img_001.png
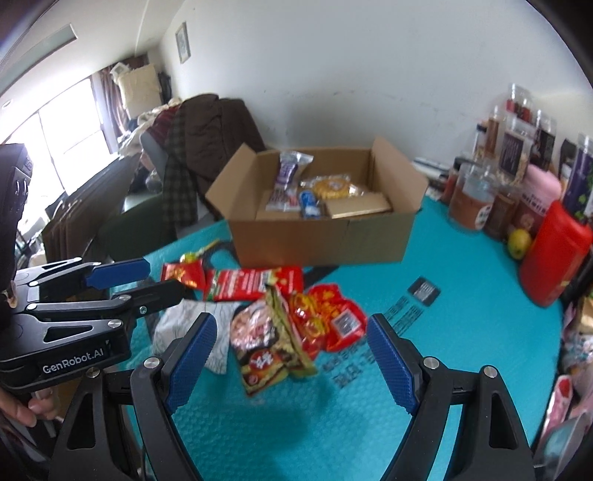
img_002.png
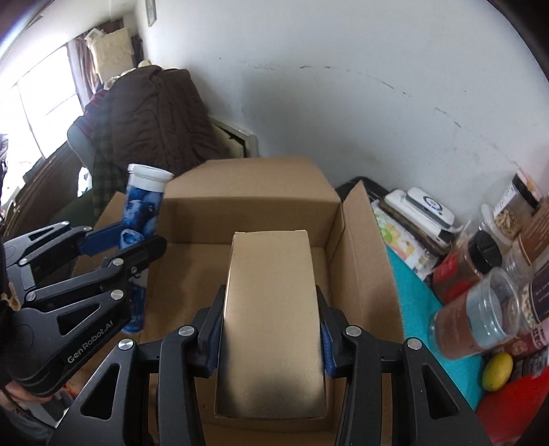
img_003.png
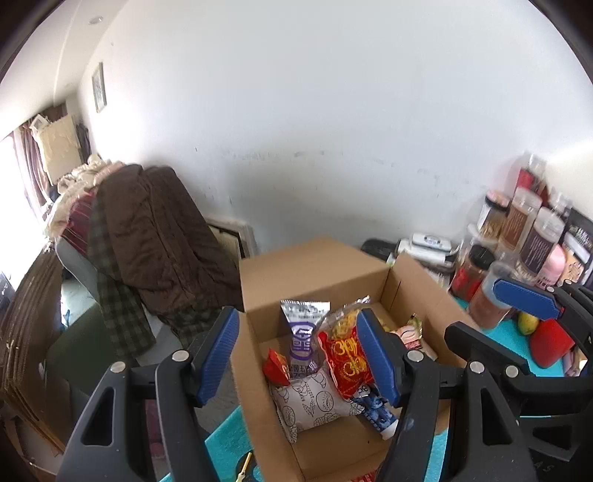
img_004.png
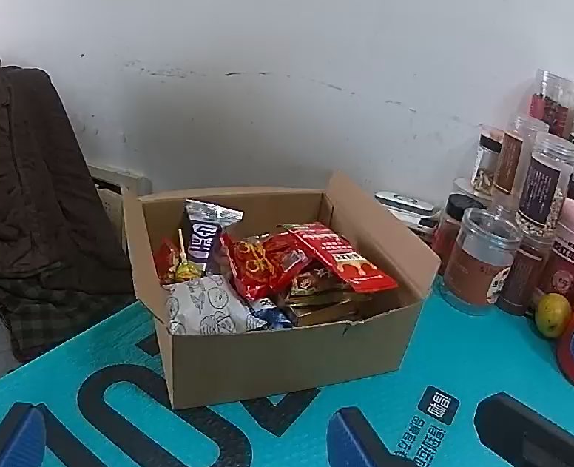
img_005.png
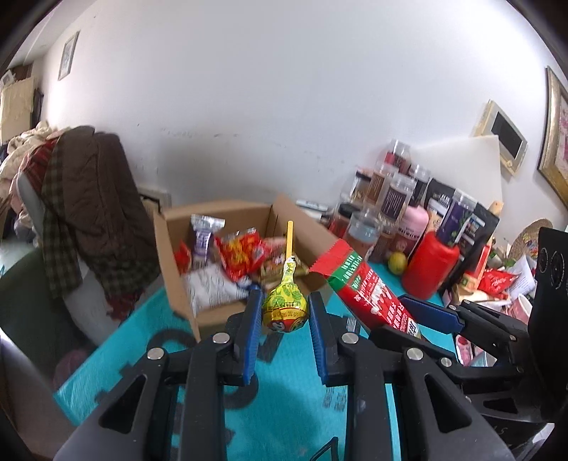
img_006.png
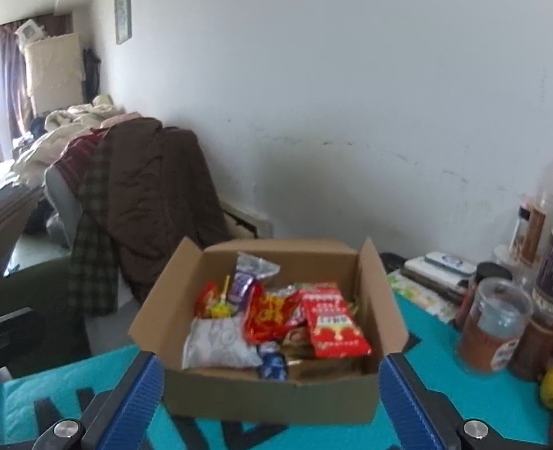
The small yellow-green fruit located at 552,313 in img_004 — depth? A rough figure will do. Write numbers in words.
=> Fifty-one centimetres
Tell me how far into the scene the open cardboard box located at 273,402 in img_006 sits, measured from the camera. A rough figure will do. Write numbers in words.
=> Thirty-one centimetres
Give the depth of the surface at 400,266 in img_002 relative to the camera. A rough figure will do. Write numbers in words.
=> Twenty-six centimetres
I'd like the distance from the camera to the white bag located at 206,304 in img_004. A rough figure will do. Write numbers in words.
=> Forty-two centimetres
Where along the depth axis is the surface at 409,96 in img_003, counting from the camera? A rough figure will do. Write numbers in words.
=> Thirty-three centimetres
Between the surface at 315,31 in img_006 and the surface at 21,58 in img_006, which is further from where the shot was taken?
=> The surface at 21,58 in img_006
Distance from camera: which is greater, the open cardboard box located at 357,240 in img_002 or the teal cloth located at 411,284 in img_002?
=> The teal cloth
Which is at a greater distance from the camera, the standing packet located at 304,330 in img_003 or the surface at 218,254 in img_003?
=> The surface at 218,254 in img_003
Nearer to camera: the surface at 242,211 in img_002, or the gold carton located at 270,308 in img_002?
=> The gold carton located at 270,308 in img_002
